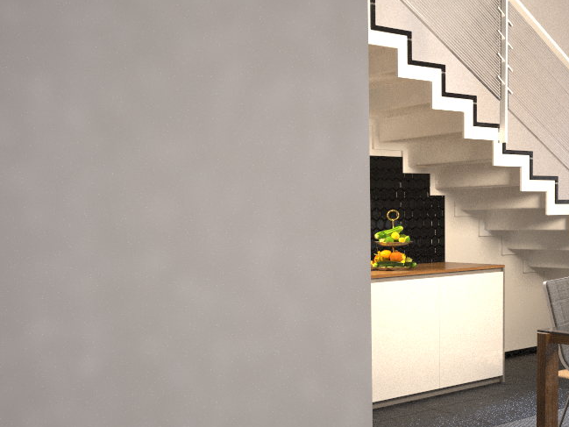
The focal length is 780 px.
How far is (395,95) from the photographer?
5.25 meters

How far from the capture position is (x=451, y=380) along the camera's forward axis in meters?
5.41

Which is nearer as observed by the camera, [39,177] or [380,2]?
[39,177]

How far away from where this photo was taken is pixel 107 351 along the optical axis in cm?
32

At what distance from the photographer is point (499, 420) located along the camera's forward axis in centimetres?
468

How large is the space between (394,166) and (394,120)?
0.39m

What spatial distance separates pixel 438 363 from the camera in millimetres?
5336

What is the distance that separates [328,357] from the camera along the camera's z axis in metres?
0.38

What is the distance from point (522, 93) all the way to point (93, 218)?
17.6 feet

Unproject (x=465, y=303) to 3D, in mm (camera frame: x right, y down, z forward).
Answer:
(1290, 644, 5494)

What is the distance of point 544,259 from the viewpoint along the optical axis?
22.0ft

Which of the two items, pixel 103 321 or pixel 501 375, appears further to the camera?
pixel 501 375

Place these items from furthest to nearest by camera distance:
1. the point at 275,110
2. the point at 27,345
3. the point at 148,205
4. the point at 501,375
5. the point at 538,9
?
the point at 538,9
the point at 501,375
the point at 275,110
the point at 148,205
the point at 27,345

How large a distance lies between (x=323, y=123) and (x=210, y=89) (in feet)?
0.21

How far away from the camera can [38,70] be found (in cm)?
30

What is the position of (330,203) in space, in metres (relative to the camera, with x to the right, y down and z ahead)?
(0.02, 0.00, 0.39)

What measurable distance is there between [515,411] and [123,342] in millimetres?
4964

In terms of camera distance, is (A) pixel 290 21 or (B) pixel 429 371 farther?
(B) pixel 429 371

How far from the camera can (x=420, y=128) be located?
5.48 metres

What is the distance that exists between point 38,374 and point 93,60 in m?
0.13

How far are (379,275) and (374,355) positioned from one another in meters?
0.52

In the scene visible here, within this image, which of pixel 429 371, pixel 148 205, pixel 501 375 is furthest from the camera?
pixel 501 375

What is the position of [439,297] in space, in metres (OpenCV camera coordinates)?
(1.08, 0.58, 5.35)
